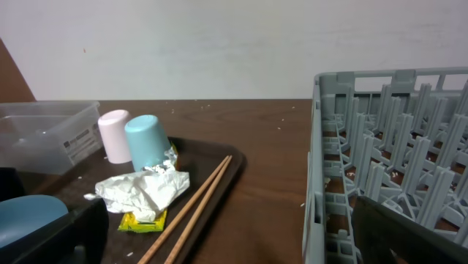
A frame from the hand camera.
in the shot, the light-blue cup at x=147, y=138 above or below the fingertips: Above
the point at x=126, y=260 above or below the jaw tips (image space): Below
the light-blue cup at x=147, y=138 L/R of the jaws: Left
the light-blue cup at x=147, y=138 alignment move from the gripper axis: 13.6 centimetres to the left, 9.6 centimetres down
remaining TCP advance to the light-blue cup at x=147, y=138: 26.6 centimetres
